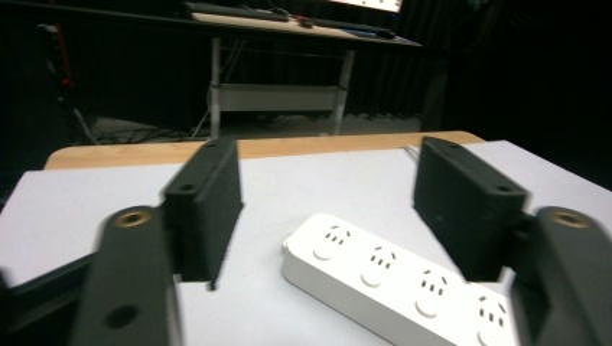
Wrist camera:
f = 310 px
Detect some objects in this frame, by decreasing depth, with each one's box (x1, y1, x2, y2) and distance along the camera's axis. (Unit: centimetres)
1. wooden desk: [192, 13, 421, 140]; 184.1 cm
2. black keyboard: [310, 19, 390, 33]; 154.8 cm
3. wooden desk: [45, 131, 484, 170]; 45.8 cm
4. white power strip: [281, 213, 518, 346]; 22.9 cm

